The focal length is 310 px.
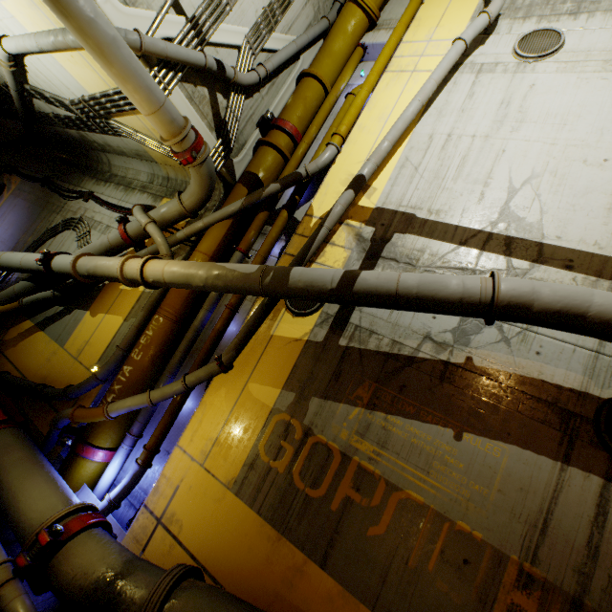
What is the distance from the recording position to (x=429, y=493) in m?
3.93

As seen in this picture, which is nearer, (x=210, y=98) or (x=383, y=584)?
(x=383, y=584)

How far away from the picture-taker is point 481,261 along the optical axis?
478cm

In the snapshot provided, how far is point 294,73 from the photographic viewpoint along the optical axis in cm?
776

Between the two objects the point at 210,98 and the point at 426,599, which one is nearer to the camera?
the point at 426,599

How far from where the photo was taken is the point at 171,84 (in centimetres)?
539

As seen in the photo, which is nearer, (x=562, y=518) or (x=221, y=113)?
(x=562, y=518)

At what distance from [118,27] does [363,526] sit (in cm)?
781

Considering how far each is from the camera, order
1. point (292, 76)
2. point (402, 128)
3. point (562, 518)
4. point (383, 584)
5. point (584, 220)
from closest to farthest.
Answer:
point (562, 518)
point (383, 584)
point (584, 220)
point (402, 128)
point (292, 76)

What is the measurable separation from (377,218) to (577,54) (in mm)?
4613

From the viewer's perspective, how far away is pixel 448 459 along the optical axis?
157 inches

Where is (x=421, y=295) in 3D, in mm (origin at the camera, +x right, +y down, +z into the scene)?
(1391, -133, 3693)

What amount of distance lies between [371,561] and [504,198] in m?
5.68

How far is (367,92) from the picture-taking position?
6.52m

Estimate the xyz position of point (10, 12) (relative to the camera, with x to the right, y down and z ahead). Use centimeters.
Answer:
(-504, -499, 521)

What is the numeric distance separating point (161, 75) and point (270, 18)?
3.15m

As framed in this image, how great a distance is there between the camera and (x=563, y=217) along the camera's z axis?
4.61 metres

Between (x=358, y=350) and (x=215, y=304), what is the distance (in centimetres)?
323

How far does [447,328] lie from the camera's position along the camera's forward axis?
4.59 m

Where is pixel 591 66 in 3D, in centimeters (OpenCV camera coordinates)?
(500, -419, 536)

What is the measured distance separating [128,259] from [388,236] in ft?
16.0

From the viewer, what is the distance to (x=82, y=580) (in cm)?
374

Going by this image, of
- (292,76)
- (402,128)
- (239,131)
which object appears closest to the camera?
(402,128)
